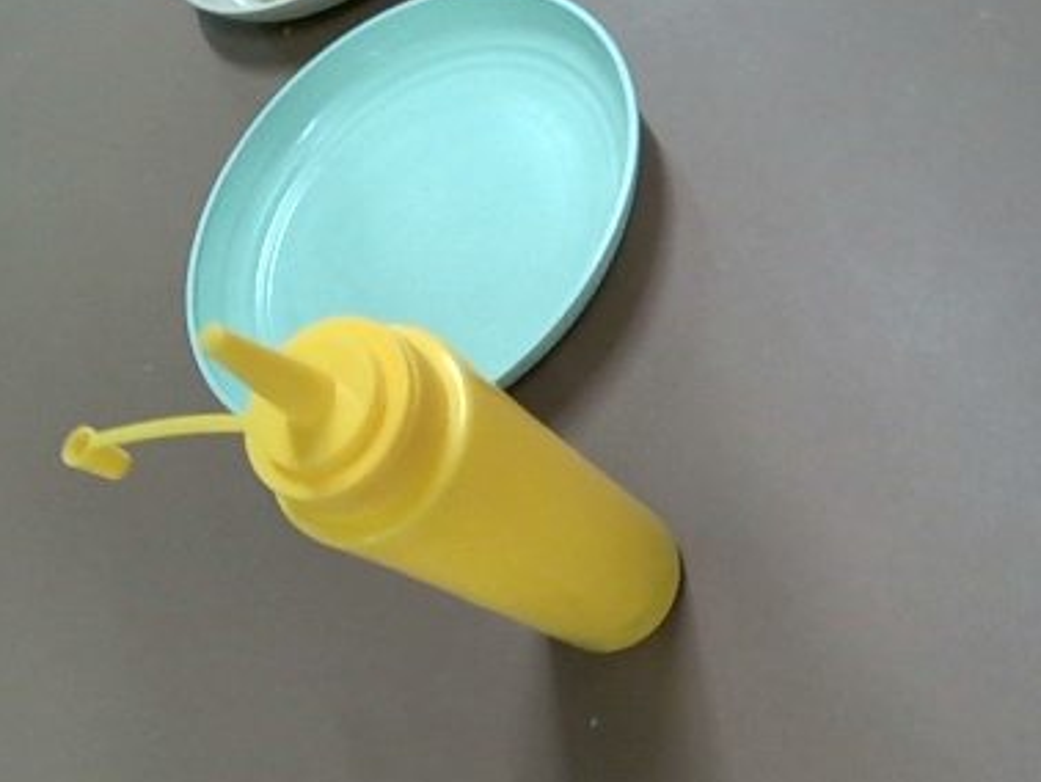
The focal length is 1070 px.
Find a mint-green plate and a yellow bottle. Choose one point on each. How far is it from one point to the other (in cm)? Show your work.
Mint-green plate: pixel (436, 180), depth: about 42.2 cm
Yellow bottle: pixel (395, 455), depth: about 19.1 cm
Difference across the image: about 11.3 cm
Depth difference = 42.2 - 19.1 = 23.1 cm
Distance = sqrt(difference across the image^2 + depth difference^2) = sqrt(11.3^2 + 23.1^2) = 25.7 cm
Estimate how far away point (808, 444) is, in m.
0.320
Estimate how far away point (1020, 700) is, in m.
0.270
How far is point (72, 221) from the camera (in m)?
0.526
